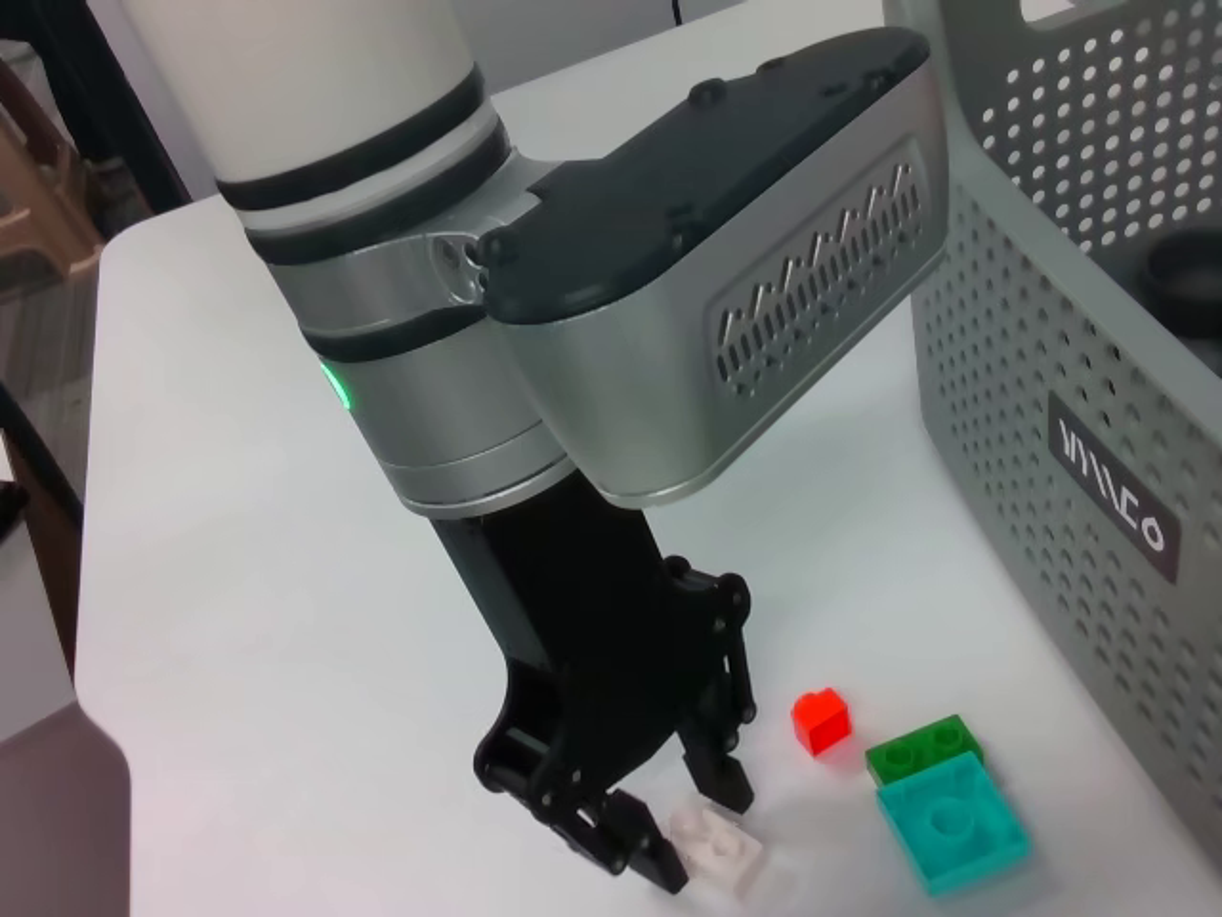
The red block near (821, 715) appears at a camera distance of 36.4 cm.
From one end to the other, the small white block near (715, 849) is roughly 3.2 cm.
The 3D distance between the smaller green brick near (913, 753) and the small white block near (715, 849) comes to 6.7 cm.
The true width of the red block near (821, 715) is 1.8 cm.
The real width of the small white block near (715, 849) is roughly 1.9 cm.
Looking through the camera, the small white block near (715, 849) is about 35.7 cm away.
